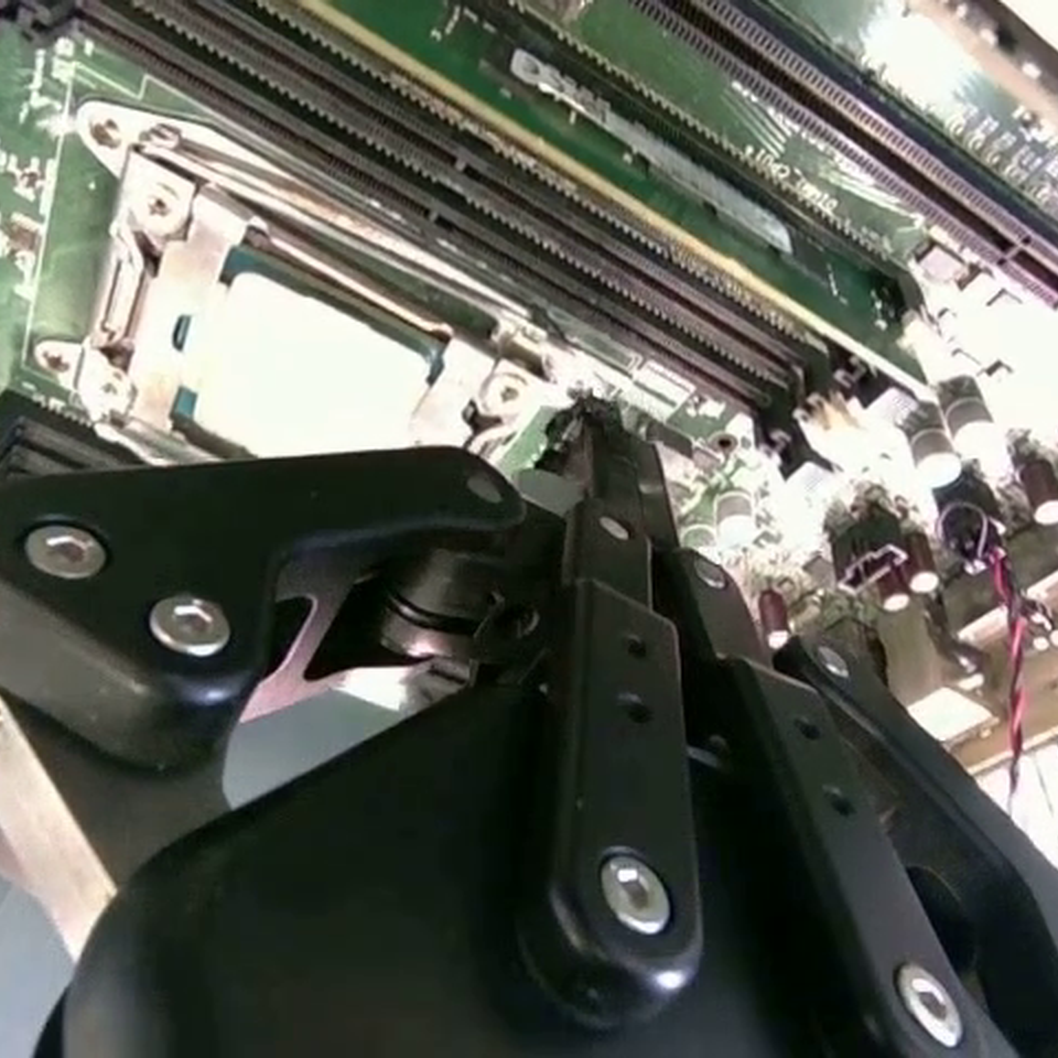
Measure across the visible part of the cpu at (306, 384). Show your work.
Real span ~ 4.0 cm
Endpoints: (212, 345), (408, 426)
Apparent span = sqrt((408 - 212)**2 + (426 - 345)**2) = 212 px
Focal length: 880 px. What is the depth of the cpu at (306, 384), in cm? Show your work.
Depth = focal length * real span / apparent span = 880 * 4.0 / 212 = 16.6 cm
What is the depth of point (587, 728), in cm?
7.9
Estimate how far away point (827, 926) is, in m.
0.070
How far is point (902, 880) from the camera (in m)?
0.078
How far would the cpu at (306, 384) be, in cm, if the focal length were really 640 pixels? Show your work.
Depth = focal length * real span / apparent span = 640 * 4.0 / 212 = 12.1 cm
